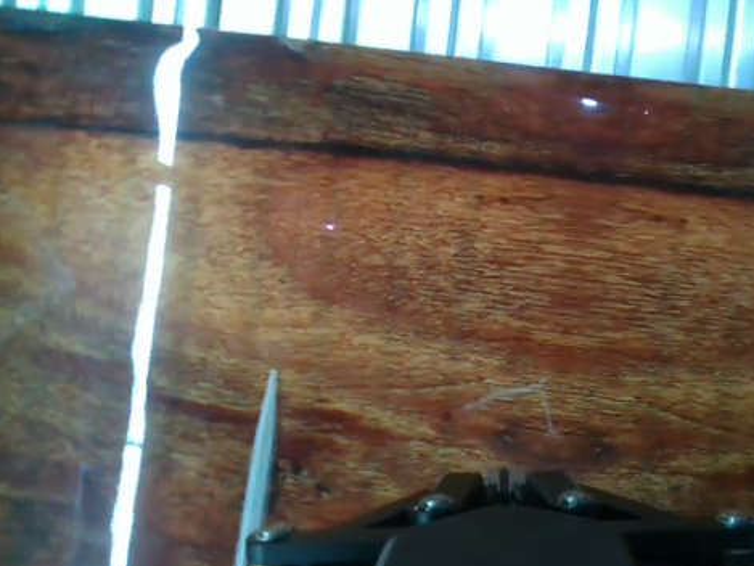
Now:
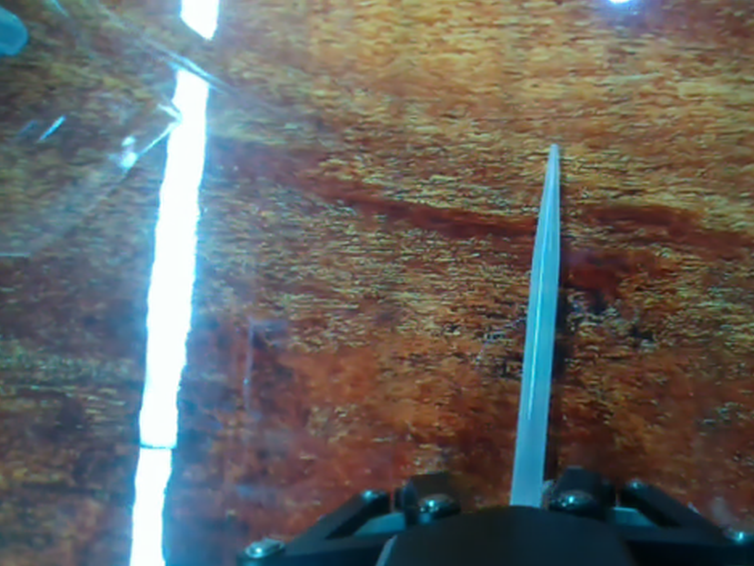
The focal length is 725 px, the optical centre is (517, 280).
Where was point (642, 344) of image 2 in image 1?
[322, 495]
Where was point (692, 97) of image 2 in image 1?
[361, 345]
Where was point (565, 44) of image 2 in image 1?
[285, 308]
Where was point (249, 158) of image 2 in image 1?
[85, 365]
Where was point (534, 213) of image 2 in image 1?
[259, 409]
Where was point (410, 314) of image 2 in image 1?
[180, 467]
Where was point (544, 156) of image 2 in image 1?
[268, 375]
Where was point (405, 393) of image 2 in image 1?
[174, 515]
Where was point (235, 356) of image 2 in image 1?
[72, 485]
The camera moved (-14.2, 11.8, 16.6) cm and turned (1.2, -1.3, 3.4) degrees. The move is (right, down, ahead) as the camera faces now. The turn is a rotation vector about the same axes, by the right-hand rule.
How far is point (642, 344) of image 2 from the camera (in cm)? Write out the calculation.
Same point in image 1: (322, 495)
Lens distortion: small
Without the rotation = (322, 495) rotated by (-1.2, 1.3, -3.4) degrees = (352, 521)
Parallax in x = 352 − 642 = -290 px
Pixels from centre = 352 − 517 = -165 px
Depth = (focal length × move right − pixels from centre × move ahead) ÷ parallax = (725 × (-14.2) − (-165) × 16.6) ÷ (-290) = (-10295 − (-2739)) ÷ (-290) = -7556 ÷ (-290) = 26.1 cm
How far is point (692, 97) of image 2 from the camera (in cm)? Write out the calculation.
Same point in image 1: (361, 345)
Lens distortion: small
Without the rotation = (361, 345) rotated by (-1.2, 1.3, -3.4) degrees = (382, 369)
Parallax in x = 382 − 692 = -310 px
Pixels from centre = 382 − 517 = -135 px
Depth = (focal length × move right − pixels from centre × move ahead) ÷ parallax = (725 × (-14.2) − (-135) × 16.6) ÷ (-310) = (-10295 − (-2241)) ÷ (-310) = -8054 ÷ (-310) = 26.0 cm
